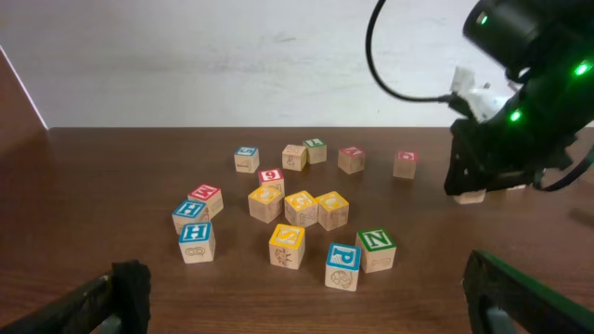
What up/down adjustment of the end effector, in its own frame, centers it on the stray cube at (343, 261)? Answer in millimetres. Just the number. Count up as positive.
-128
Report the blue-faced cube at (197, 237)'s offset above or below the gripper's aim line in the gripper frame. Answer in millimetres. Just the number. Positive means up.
-126
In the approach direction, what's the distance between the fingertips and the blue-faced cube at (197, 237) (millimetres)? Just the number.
172
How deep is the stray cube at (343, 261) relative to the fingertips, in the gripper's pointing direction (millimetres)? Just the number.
141
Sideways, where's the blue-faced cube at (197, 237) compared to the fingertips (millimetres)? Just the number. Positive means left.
+102
